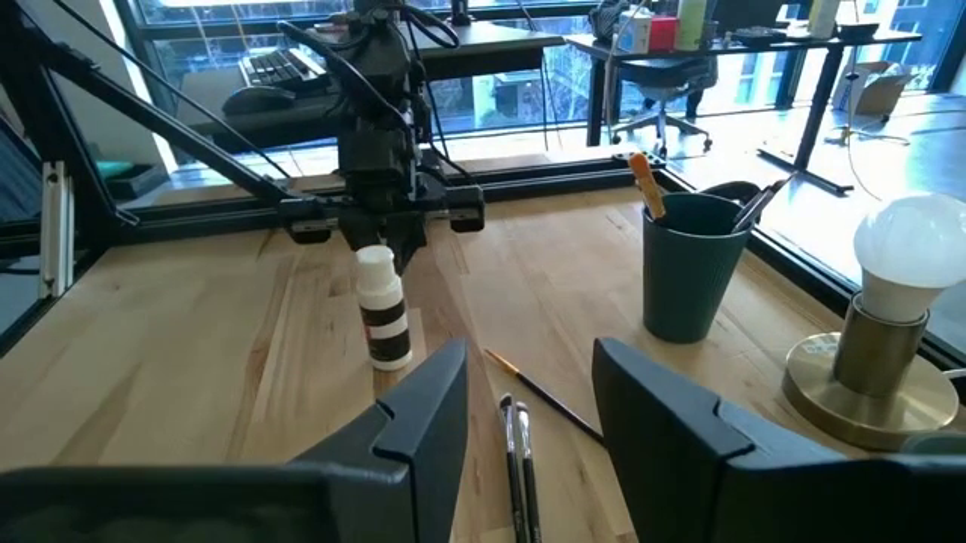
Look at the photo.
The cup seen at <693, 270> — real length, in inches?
4.8 in
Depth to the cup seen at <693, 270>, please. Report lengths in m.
0.362 m
